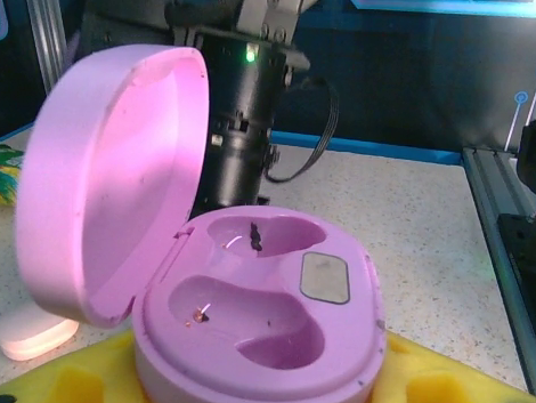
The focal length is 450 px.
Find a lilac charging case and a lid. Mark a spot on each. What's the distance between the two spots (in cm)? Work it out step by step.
Lilac charging case: pixel (266, 335), depth ≈ 6.7 cm
Lid: pixel (106, 192), depth ≈ 7.1 cm
Offset across the image ≈ 3.3 cm
Depth offset = 7.1 - 6.7 = 0.4 cm
Distance = √(offset across the image² + depth offset²) = √(3.3² + 0.4²) = 3.3 cm
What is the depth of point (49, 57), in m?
0.81
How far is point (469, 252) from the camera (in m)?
0.45
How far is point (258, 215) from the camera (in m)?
0.10
